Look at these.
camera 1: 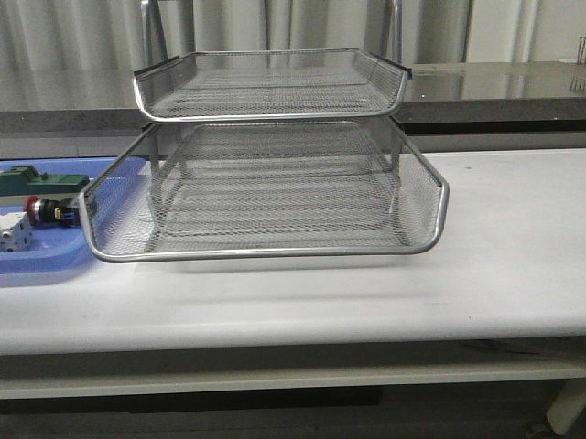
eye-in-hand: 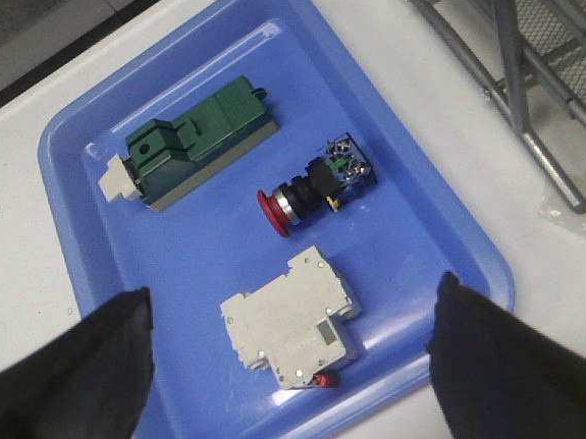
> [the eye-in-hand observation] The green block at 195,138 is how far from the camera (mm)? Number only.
373
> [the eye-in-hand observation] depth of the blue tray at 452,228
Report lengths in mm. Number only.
293
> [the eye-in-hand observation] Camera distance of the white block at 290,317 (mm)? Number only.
299
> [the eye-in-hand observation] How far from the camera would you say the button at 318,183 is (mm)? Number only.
323
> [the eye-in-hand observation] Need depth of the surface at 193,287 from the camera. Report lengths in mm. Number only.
370
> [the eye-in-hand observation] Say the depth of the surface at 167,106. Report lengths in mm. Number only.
434
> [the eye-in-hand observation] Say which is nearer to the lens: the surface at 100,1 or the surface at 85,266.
surface at 85,266
